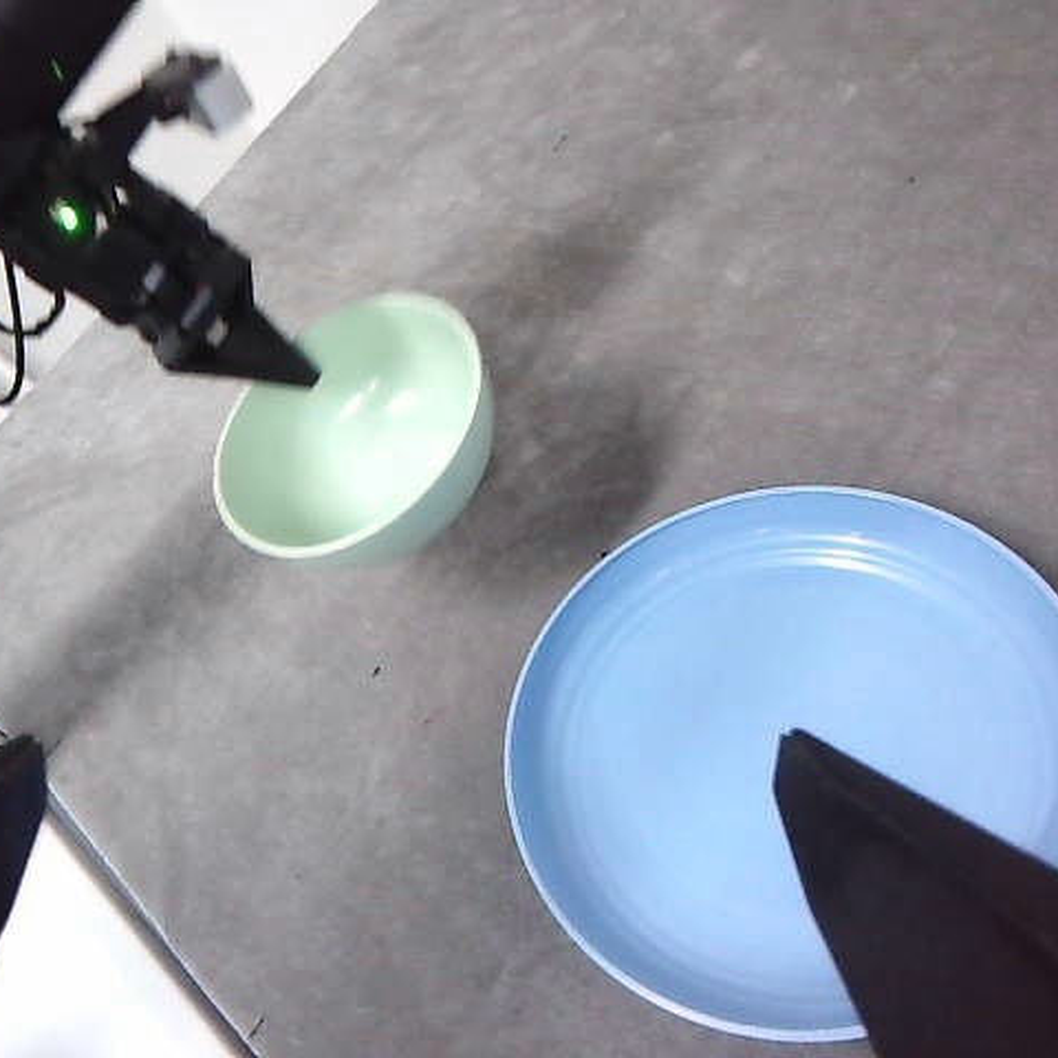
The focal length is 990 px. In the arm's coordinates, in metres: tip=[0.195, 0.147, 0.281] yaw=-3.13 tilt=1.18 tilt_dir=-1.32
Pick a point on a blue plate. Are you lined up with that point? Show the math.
Blue plate: pixel (849, 616)
Spot straight below the gripper: below the picture
Offset right in the picture ~ 0.050 m
Offset up in the picture ~ 0.162 m
Picture right, in the arm's axes = (cos(yaw), sin(yaw)) = (cos(-3.13), sin(-3.13)) = (-1.000, -0.012)
Picture up, in the arm's axes = (-sin(yaw), cos(yaw)) = (0.012, -1.000)
Move = offset right * picture right + offset up * picture up = 0.050 * (-1.000, -0.012) + 0.162 * (0.012, -1.000) = (-0.048, -0.163) m
Goal = tip + move = (0.195, 0.147) + (-0.048, -0.163) = (0.147, -0.016) m
Length of the move = sqrt((-0.048)**2 + (-0.163)**2) = 0.170 m
Lined up (within 0.02 m)? 0.170 >= 0.02, so no
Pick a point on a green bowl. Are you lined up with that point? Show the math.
Green bowl: pixel (351, 468)
Spot straight below the gripper: below the picture
Offset right in the picture ~ -0.139 m
Offset up in the picture ~ 0.288 m
Picture right, in the arm's axes = (cos(yaw), sin(yaw)) = (cos(-3.13), sin(-3.13)) = (-1.000, -0.012)
Picture up, in the arm's axes = (-sin(yaw), cos(yaw)) = (0.012, -1.000)
Move = offset right * picture right + offset up * picture up = -0.139 * (-1.000, -0.012) + 0.288 * (0.012, -1.000) = (0.142, -0.286) m
Goal = tip + move = (0.195, 0.147) + (0.142, -0.286) = (0.337, -0.139) m
Length of the move = sqrt(0.142**2 + (-0.286)**2) = 0.319 m
Lined up (within 0.02 m)? 0.319 >= 0.02, so no
